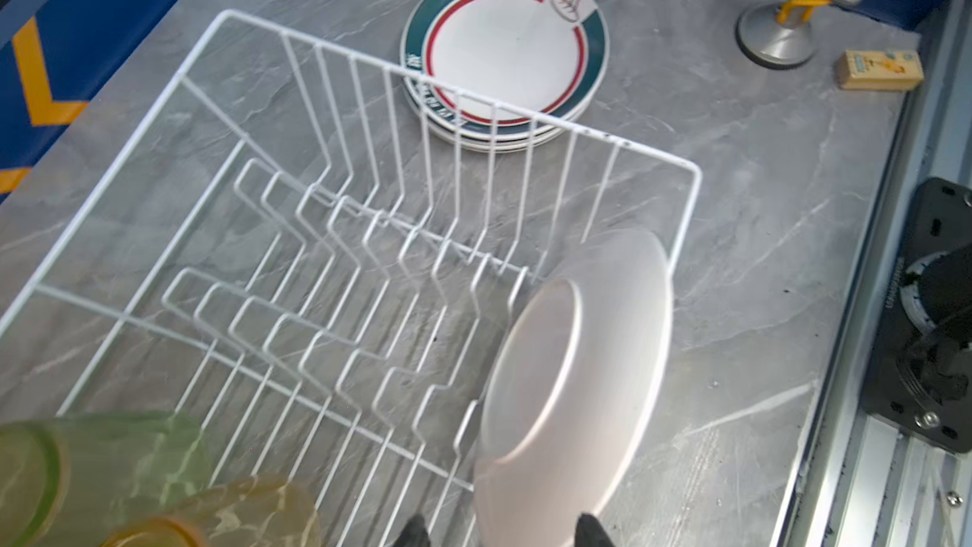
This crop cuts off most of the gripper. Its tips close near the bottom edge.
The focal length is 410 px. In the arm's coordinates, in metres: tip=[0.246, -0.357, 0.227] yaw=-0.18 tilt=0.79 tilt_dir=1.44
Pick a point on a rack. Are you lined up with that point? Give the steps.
Rack: pixel (312, 265)
Where the gripper would land if lowered vertically: (509, 498)
Offset right in the image ≈ -0.169 m
Offset up in the image ≈ 0.161 m
Image right, in the arm's axes = (cos(yaw), sin(yaw)) = (cos(-0.18), sin(-0.18)) = (0.984, -0.179)
Image up, in the arm's axes = (-sin(yaw), cos(yaw)) = (0.179, 0.984)
Move = offset right · image right + offset up · image up = -0.169 · (0.984, -0.179) + 0.161 · (0.179, 0.984) = (-0.137, 0.189) m
New position = tip + move = (0.246, -0.357) + (-0.137, 0.189) = (0.109, -0.168) m
Distance to move = √((-0.137)² + 0.189²) = 0.233 m
Lined up (within 0.02 m)? 0.233 ≥ 0.02, so no
